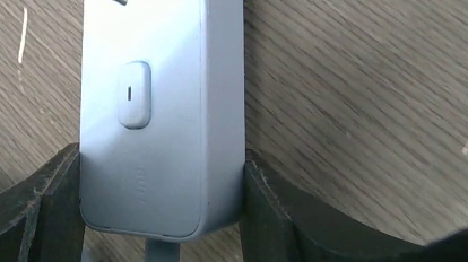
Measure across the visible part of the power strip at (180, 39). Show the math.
Actual span ~ 4.8 cm
Opposite edges: (84, 39), (242, 39)
Span in the image = 242 - 84 = 158 px
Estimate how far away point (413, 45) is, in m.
0.14
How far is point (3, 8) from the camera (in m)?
0.20
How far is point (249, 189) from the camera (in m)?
0.13
